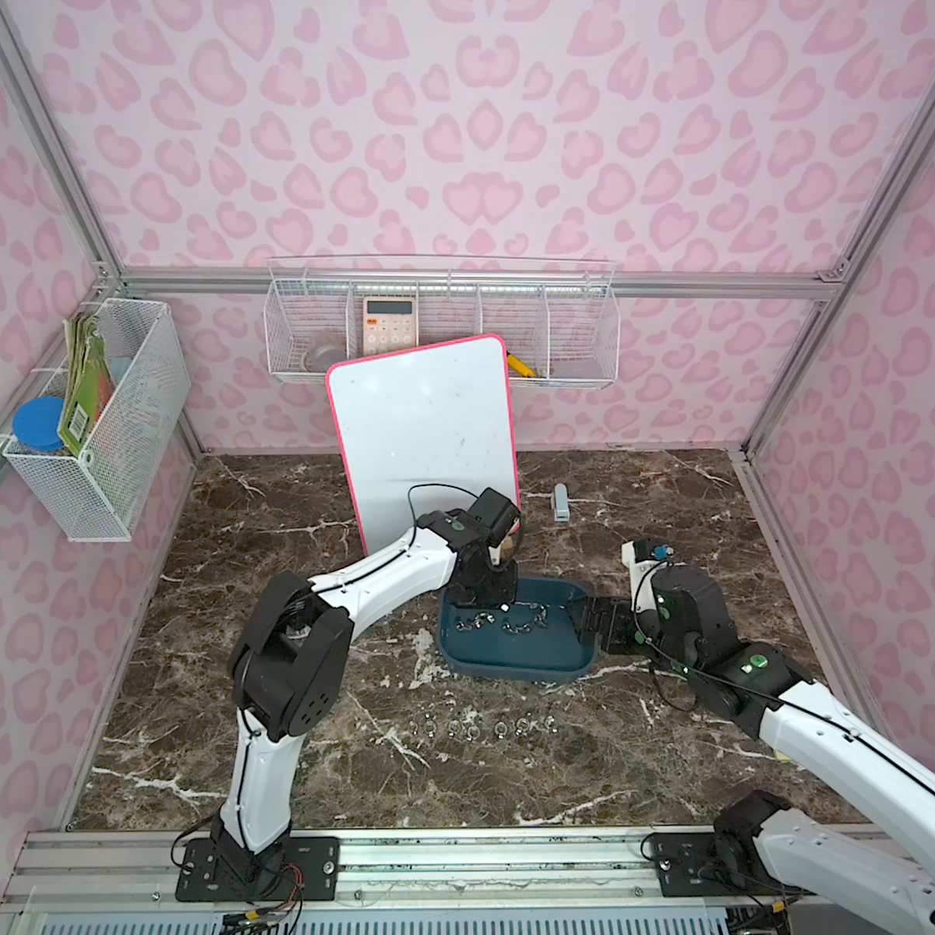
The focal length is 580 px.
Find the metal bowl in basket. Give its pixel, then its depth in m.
(322, 357), 0.948 m
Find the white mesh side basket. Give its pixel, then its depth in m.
(127, 379), 0.793 m
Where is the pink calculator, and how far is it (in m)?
(389, 321), 0.962 m
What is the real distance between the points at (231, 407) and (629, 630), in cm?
89.4
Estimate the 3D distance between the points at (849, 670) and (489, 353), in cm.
79.2
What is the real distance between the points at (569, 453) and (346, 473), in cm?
53.1
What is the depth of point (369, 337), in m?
0.97
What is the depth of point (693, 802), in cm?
80.0
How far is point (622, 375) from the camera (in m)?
1.15
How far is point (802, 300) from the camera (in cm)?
101.6
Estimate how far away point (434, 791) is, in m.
0.81
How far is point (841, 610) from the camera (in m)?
1.02
